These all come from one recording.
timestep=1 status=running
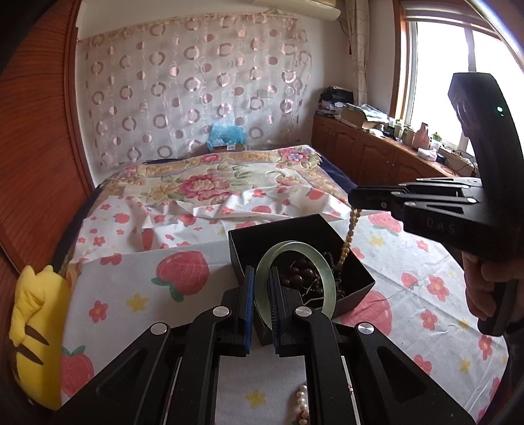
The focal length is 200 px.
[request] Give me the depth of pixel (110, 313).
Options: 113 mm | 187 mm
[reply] 187 mm
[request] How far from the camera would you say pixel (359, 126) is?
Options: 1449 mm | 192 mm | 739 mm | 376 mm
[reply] 1449 mm
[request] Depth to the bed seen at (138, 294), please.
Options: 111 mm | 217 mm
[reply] 217 mm
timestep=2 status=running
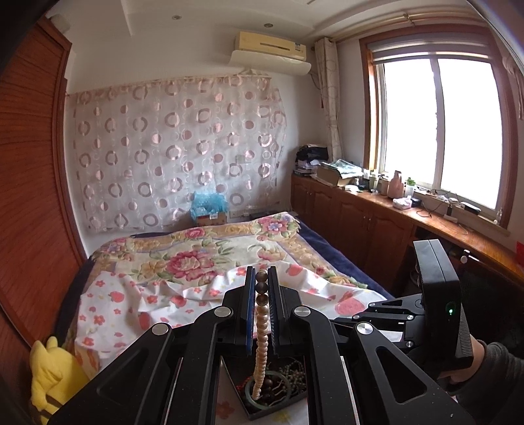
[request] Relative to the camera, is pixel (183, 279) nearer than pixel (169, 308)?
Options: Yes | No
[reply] No
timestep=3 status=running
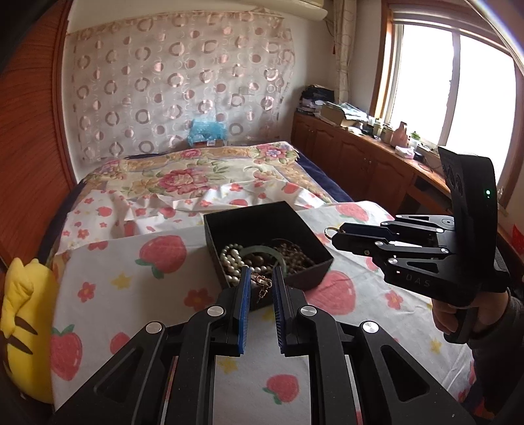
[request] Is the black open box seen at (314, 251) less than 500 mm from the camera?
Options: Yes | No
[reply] Yes
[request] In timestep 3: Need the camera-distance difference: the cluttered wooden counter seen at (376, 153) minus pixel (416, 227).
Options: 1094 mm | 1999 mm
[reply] 1094 mm
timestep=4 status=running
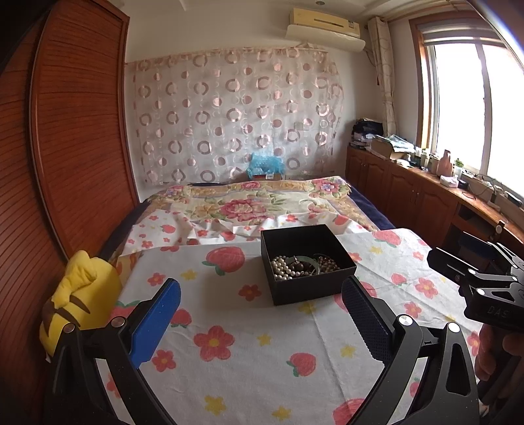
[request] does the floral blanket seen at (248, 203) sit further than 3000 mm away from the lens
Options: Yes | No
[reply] No
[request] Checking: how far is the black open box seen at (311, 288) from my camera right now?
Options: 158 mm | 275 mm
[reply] 275 mm
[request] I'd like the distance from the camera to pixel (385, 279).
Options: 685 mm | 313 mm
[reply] 313 mm
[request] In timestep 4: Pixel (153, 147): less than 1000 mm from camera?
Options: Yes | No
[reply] No
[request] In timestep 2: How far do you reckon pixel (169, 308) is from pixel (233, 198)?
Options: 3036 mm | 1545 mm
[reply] 1545 mm
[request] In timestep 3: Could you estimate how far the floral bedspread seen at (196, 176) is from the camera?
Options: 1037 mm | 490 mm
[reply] 1037 mm
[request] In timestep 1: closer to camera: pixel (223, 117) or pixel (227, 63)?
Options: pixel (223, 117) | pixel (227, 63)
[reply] pixel (227, 63)
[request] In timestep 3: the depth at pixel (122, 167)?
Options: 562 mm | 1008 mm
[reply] 1008 mm
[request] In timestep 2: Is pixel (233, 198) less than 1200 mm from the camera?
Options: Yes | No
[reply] No
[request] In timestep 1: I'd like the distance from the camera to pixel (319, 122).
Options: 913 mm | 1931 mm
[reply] 1931 mm
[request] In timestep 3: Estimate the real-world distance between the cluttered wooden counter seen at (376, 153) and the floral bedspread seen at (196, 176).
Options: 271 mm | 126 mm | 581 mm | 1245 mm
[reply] 1245 mm
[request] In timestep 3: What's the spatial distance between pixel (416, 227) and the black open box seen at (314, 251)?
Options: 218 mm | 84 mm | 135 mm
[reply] 135 mm
